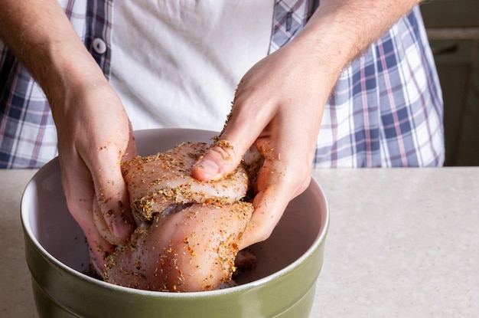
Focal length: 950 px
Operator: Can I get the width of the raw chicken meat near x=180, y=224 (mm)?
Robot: 123 mm
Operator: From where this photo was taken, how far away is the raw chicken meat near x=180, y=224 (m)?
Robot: 0.754 m
